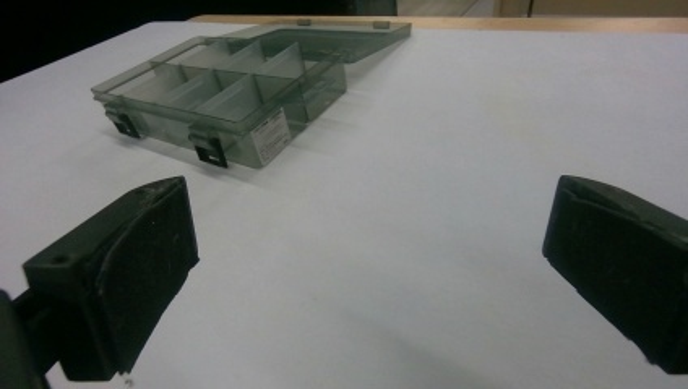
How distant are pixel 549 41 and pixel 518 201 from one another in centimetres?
22.8

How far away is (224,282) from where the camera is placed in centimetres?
18.5

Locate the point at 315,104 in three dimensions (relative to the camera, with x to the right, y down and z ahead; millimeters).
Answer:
(-23, -73, 286)

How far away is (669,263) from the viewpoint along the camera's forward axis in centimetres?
6.1

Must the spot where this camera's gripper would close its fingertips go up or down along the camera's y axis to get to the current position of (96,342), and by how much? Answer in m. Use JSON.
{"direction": "down", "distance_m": 0.018}

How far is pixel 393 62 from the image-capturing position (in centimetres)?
35.4

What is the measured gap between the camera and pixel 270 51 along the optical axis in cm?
34.6

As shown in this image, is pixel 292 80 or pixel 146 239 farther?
pixel 292 80

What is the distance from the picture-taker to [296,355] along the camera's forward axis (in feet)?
0.493

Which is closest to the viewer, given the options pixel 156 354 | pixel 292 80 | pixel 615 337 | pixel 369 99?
pixel 615 337

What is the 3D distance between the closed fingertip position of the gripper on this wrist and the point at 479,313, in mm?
76

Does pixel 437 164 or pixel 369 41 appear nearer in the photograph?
pixel 437 164

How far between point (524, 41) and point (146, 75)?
1.226 feet

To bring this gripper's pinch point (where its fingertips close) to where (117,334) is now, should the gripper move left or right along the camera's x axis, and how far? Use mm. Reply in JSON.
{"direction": "left", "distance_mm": 48}

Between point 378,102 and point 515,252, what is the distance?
17.3 centimetres

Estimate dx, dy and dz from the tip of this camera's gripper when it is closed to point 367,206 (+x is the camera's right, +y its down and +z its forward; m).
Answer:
(0.005, 0.001, 0.095)

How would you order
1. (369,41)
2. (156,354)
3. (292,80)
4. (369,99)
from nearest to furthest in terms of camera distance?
(156,354) → (292,80) → (369,99) → (369,41)

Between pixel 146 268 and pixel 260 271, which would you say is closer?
pixel 146 268

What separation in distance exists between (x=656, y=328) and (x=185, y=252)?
9.6 centimetres

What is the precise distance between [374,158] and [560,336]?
0.482ft

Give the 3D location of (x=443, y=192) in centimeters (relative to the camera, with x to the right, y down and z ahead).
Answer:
(5.9, -0.1, 20.6)

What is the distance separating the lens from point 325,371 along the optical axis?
14.3cm

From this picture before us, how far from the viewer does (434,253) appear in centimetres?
17.6

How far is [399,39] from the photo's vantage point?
0.388 metres

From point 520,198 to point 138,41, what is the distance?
63.7cm

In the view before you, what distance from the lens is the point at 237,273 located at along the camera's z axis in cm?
18.8

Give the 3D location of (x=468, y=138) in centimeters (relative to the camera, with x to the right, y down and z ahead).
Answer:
(8.5, -3.8, 24.1)
